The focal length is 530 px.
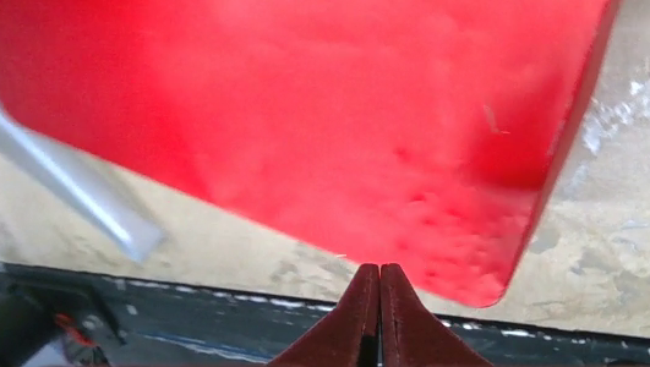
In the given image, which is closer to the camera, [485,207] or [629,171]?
[485,207]

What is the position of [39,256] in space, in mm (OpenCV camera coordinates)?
(-255, 66, 504)

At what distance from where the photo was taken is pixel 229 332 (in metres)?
0.421

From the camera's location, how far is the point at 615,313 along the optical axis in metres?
0.246

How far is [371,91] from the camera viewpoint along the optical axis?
0.164 meters

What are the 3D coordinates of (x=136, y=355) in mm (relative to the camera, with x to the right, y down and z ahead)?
(-177, 163, 513)

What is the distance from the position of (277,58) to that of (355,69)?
0.027 meters

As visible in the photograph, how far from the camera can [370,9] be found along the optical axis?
0.151 m

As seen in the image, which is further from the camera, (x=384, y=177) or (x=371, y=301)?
(x=384, y=177)

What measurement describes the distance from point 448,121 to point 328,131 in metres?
0.042

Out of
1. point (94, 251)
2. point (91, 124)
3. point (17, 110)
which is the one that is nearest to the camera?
point (91, 124)

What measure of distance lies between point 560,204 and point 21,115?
24.7cm

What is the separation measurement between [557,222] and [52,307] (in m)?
0.471

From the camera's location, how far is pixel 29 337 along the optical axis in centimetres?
50.5

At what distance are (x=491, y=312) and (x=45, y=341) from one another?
432mm

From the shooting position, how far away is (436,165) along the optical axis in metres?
0.165

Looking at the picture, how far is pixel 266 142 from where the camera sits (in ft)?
0.640

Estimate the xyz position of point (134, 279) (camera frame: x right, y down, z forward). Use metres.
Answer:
(-0.155, 0.079, 0.449)

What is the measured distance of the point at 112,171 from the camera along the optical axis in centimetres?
37.9

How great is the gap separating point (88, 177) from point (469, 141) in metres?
0.292

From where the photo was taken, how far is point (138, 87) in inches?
8.33

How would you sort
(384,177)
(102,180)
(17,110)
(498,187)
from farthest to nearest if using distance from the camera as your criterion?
(102,180) > (17,110) > (384,177) > (498,187)

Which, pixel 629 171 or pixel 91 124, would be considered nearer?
pixel 629 171
